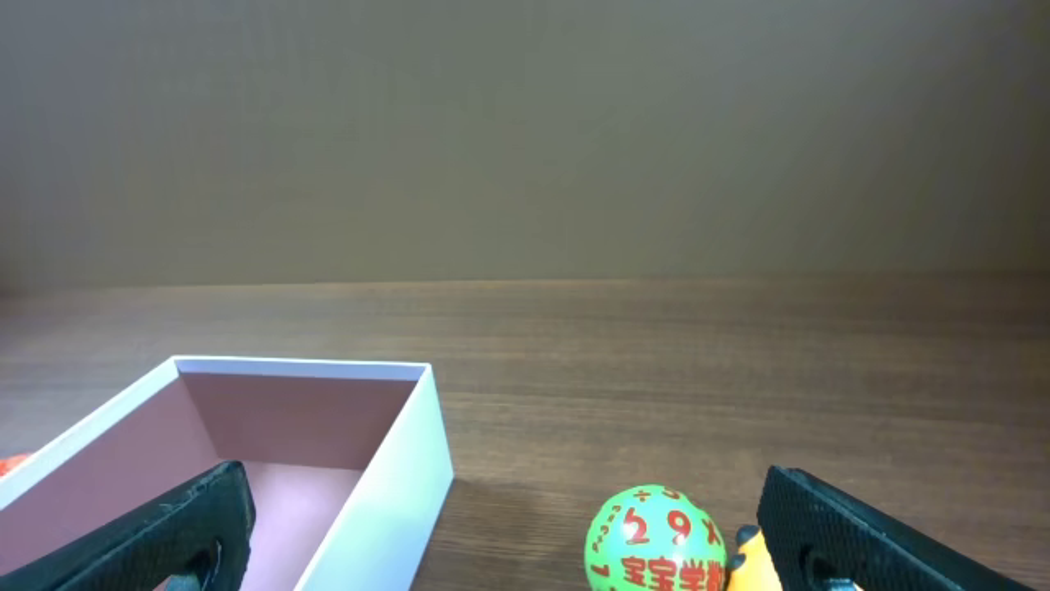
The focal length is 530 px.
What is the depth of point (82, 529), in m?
0.29
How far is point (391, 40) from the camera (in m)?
0.55
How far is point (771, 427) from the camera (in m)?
0.38
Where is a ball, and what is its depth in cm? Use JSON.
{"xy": [655, 542], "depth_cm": 22.7}
